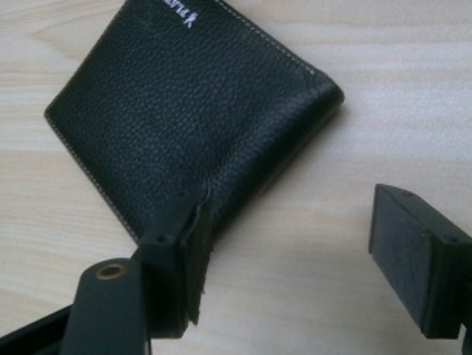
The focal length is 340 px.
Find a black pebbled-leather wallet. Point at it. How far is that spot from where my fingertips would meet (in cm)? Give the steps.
Where the fingertips would meet: pixel (286, 204), depth ≈ 11.2 cm
Black pebbled-leather wallet: pixel (192, 104), depth ≈ 13.9 cm
Forward = object depth - fingertip depth = 13.9 - 11.2 = 2.7 cm
Right of the fingertips ≈ -3.7 cm
Down from the fingertips ≈ -4.0 cm
Distance = √(forward² + right² + down²) = √(2.7² + (-3.7)² + (-4.0)²) = 6.1 cm
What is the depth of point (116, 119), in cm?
15.3
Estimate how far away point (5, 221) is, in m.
0.196
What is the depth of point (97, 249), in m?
0.169
